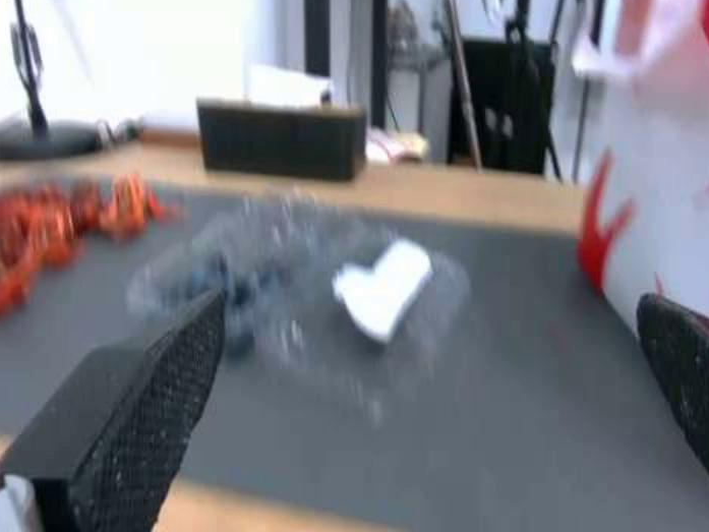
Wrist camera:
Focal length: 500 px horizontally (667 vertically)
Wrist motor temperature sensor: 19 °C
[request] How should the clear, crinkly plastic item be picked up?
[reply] Pinch it gently, since it looks thin and could crumple easily.
[request] Compute the depth of the spot located at x=296, y=291 in camera coordinates. Give it in centimeters.
[reply] Maybe 43.3 centimeters.
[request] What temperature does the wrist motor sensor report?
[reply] 19 °C
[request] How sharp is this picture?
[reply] Quite blurry, with soft details
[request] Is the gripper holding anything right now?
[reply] No, the jaws are open and nothing is held between them.
[request] What's the 3D distance the spot located at x=281, y=139 to the spot located at x=388, y=296 in centimeters?
[reply] ~38.2 centimeters
